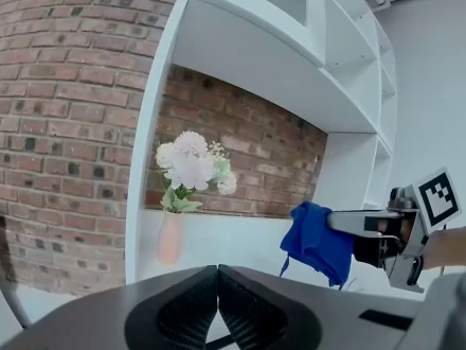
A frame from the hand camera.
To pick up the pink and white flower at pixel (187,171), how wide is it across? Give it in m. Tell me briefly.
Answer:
Around 0.066 m across.
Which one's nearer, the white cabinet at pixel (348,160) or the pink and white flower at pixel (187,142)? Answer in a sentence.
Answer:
That would be the pink and white flower.
